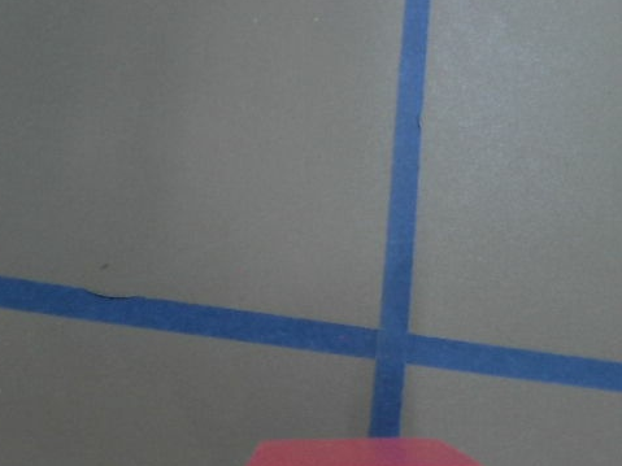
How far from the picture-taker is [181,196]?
211 millimetres

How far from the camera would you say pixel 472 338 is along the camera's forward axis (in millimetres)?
206

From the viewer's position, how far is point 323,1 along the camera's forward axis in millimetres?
235

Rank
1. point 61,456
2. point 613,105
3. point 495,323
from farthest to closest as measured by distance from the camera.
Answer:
point 613,105 > point 495,323 > point 61,456

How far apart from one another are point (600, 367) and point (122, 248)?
16.8cm

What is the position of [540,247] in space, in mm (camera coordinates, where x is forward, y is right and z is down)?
(216, 82, 5)

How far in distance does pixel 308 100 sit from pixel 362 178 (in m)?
0.036

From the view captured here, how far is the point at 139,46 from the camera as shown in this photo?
224mm

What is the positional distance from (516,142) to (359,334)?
0.094 metres

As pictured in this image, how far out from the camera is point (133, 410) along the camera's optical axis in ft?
0.630

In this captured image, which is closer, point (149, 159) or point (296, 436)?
point (296, 436)

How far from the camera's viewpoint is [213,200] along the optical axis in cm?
21.1

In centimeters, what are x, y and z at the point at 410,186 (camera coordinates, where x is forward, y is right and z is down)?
(21.8, 3.6, -1.7)

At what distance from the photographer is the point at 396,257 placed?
0.211 meters

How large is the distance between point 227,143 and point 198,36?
4.5cm

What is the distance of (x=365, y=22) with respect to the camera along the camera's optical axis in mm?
234

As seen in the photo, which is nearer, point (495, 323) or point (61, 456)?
point (61, 456)

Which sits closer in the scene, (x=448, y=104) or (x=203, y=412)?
(x=203, y=412)

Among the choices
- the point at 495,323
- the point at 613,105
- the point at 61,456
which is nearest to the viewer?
the point at 61,456

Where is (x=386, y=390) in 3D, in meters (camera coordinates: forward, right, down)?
(0.199, 0.025, 0.052)

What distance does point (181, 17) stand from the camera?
0.228 metres

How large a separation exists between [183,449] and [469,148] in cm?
14.4

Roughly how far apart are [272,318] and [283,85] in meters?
0.087
